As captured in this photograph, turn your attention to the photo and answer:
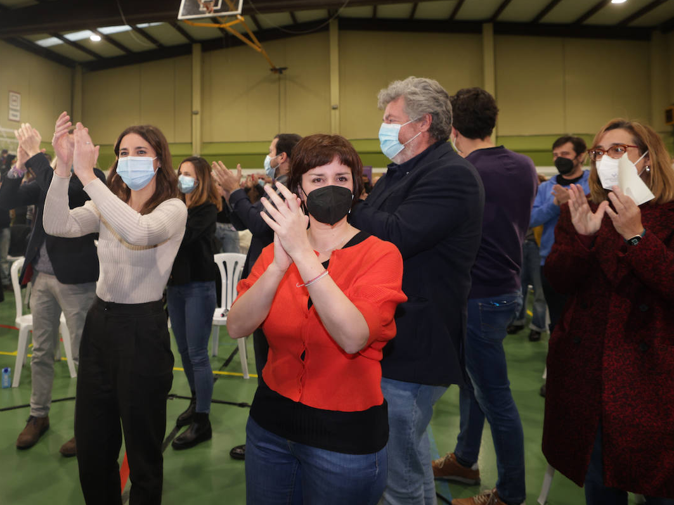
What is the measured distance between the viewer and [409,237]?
4.57 feet

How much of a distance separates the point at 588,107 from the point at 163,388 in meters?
14.1

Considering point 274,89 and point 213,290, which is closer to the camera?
point 213,290

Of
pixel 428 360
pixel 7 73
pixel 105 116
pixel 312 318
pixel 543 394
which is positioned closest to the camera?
pixel 312 318

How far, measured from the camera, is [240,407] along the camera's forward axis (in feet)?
11.2

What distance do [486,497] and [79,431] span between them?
1823mm

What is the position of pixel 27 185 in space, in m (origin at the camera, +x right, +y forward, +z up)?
(-1.89, 2.79, 0.41)

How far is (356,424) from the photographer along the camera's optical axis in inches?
45.3

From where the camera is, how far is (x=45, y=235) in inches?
109

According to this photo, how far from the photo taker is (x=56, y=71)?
1451cm

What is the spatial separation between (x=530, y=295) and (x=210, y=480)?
6.89m

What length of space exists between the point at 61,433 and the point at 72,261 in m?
1.17

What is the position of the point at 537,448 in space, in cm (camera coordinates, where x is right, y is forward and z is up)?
(125, 290, -123)

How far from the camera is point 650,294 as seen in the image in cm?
157

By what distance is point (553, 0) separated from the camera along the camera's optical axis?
1140 cm

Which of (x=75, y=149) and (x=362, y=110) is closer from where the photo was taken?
(x=75, y=149)

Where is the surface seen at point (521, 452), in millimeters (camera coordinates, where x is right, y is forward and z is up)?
(832, 2086, -903)

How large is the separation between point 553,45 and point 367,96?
5.14m

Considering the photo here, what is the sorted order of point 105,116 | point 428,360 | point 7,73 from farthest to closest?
point 105,116 > point 7,73 > point 428,360

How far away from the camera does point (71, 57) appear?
14.7 metres

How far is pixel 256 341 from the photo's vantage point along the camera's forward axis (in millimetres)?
1346

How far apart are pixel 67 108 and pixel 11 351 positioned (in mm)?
13141

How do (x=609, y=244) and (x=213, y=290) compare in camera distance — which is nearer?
(x=609, y=244)
